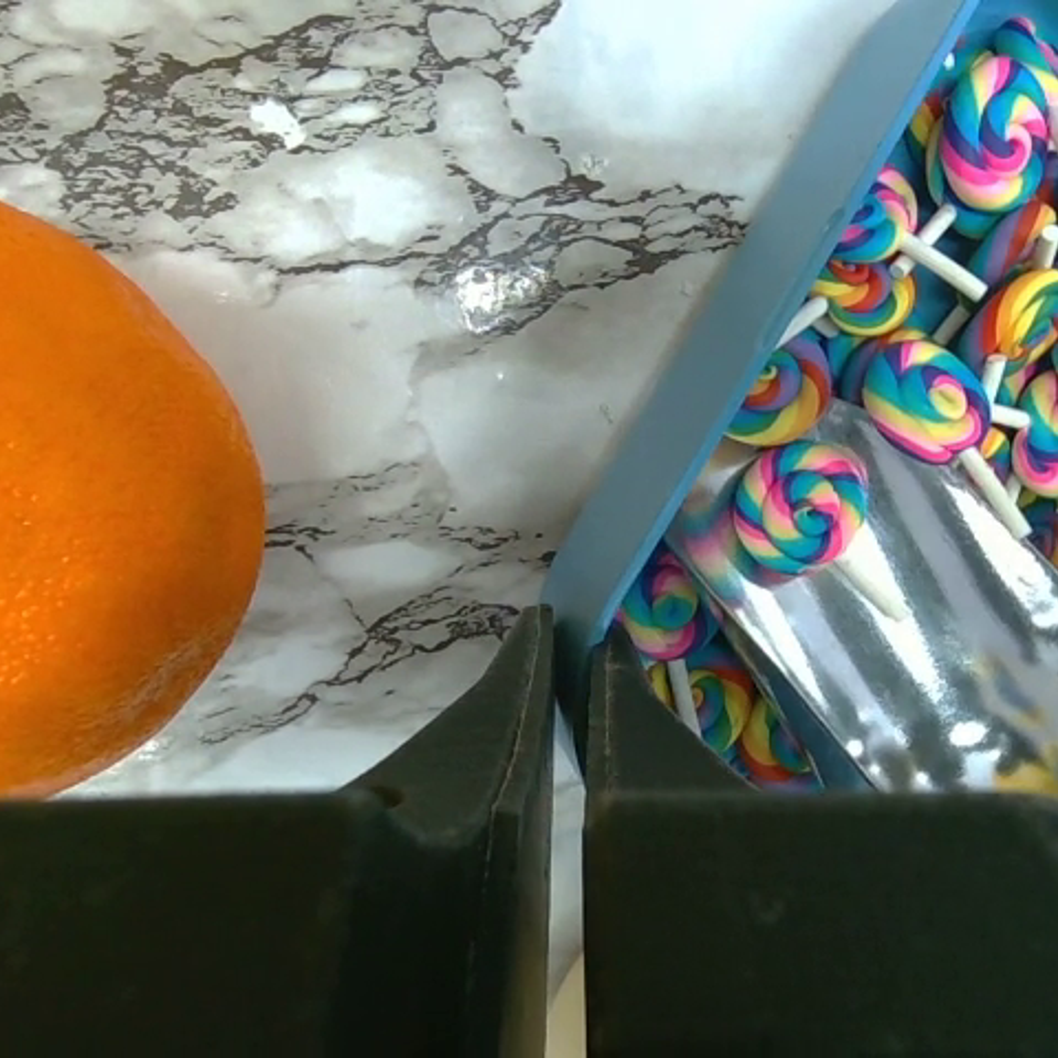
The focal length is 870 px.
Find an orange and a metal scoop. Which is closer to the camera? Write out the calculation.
Orange: pixel (89, 497), depth ≈ 8.8 cm
Metal scoop: pixel (1001, 688), depth ≈ 14.6 cm
Depths: 8.8 < 14.6
Closer: orange
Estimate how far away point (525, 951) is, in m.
0.074
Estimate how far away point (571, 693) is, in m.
0.133
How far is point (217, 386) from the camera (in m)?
0.111
